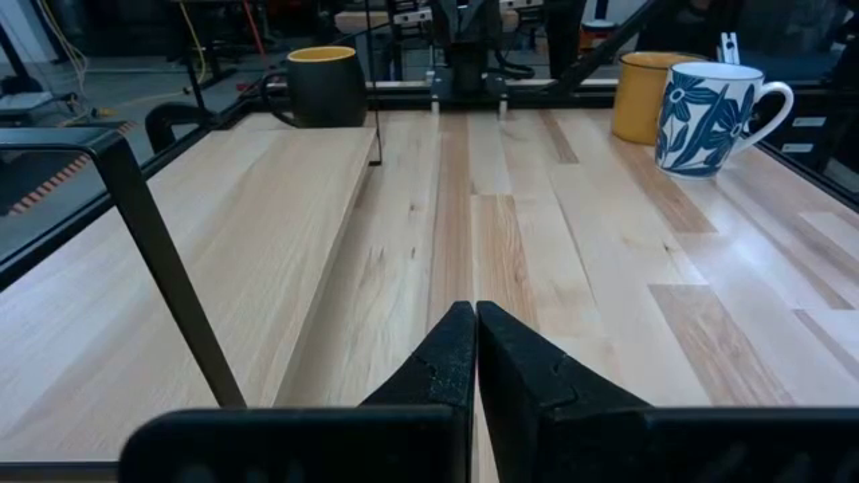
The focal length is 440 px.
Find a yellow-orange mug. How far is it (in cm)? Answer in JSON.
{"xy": [646, 66], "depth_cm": 52.3}
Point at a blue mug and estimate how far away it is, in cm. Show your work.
Pixel: (714, 91)
Opposite edges: (718, 169), (731, 64)
Apparent span = sqrt((731 - 718)^2 + (169 - 64)^2) = 106 px
True span ≈ 10.8 cm
Depth = focal length * true span / apparent span = 440 * 10.8 / 106 = 44.8 cm
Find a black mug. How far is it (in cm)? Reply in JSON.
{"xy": [326, 87], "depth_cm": 54.4}
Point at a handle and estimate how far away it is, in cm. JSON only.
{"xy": [780, 87], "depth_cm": 42.7}
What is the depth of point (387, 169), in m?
0.528
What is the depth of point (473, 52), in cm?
66.8
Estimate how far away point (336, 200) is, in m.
0.368
